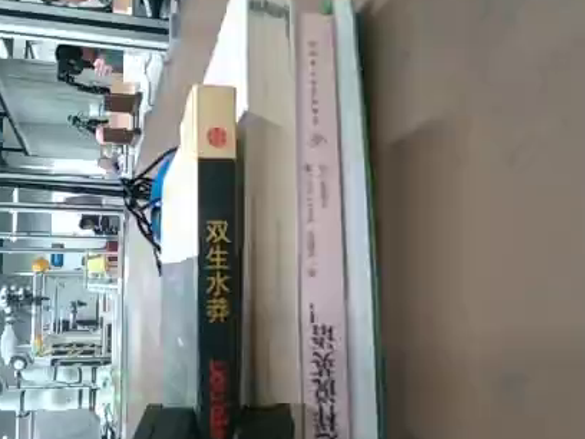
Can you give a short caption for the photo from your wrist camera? A robot gripper reaches for one of several upright books in a lab-like room.
Which one is deeper in the image, the book at (x=215, y=283) or the point at (x=91, y=38)? The point at (x=91, y=38).
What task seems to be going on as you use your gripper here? Gripping a book
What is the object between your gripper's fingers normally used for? It is normally used for reading.
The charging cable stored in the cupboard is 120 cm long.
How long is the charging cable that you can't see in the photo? The charging cable is 120 cm long.
